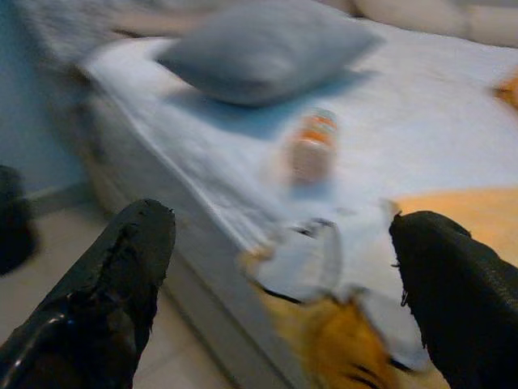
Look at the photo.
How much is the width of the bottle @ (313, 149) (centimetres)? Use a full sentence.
The bottle @ (313, 149) is roughly 4.8 cm across.
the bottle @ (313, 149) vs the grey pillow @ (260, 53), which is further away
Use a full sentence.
Between the bottle @ (313, 149) and the grey pillow @ (260, 53), the object deeper in the scene is the grey pillow.
